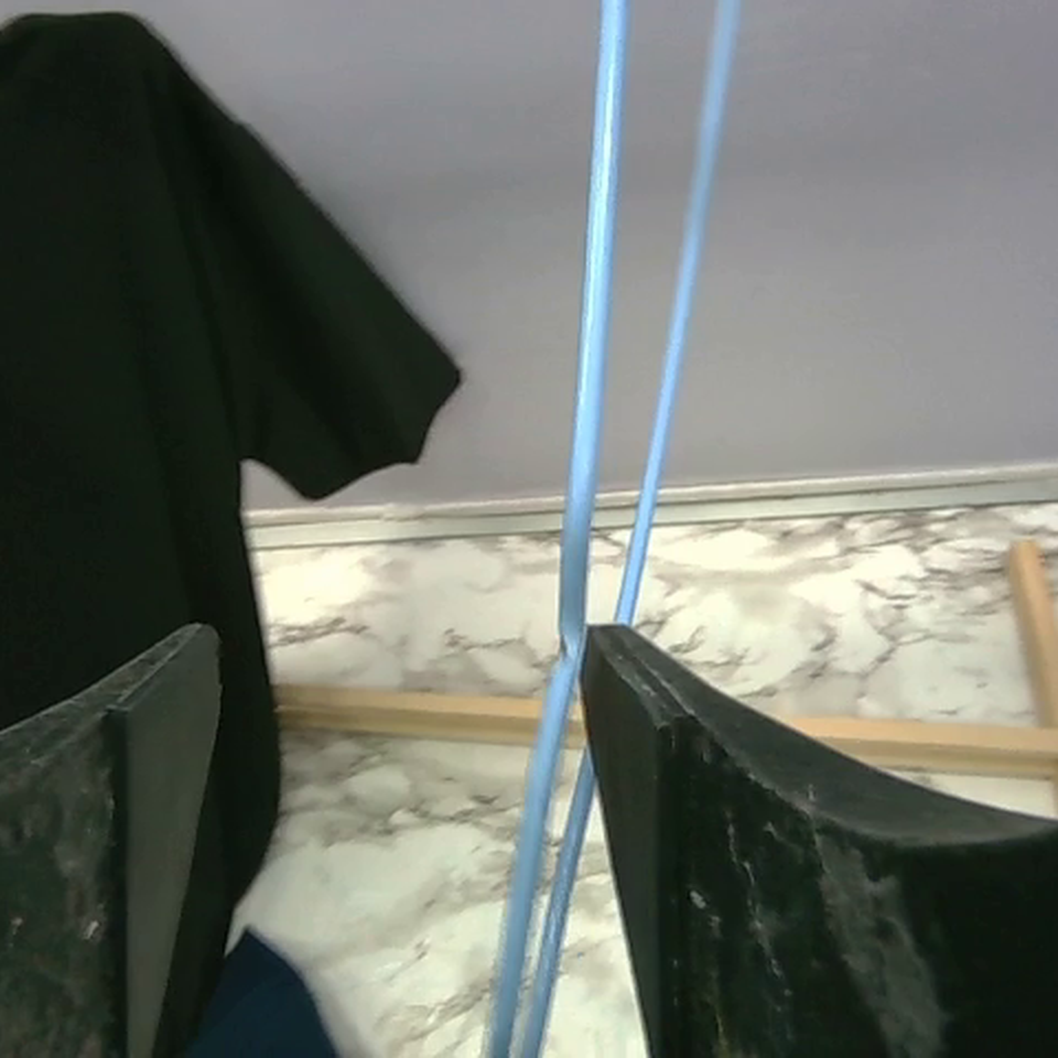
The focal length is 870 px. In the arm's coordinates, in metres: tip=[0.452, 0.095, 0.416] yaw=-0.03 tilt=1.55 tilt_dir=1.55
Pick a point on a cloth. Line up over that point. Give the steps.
Cloth: at (51, 298)
Spot straight below the gripper: (611, 1019)
Offset right in the image ≈ -0.162 m
Offset up in the image ≈ 0.210 m
Image right, in the arm's axes = (cos(yaw), sin(yaw)) = (cos(-0.03), sin(-0.03)) = (1.000, -0.030)
Image up, in the arm's axes = (-sin(yaw), cos(yaw)) = (0.030, 1.000)
Move = offset right · image right + offset up · image up = -0.162 · (1.000, -0.030) + 0.210 · (0.030, 1.000) = (-0.156, 0.215) m
New position = tip + move = (0.452, 0.095) + (-0.156, 0.215) = (0.296, 0.310) m
Length of the move = √((-0.156)² + 0.215²) = 0.266 m
Lined up before moving (within 0.02 m)? 0.266 ≥ 0.02, so no
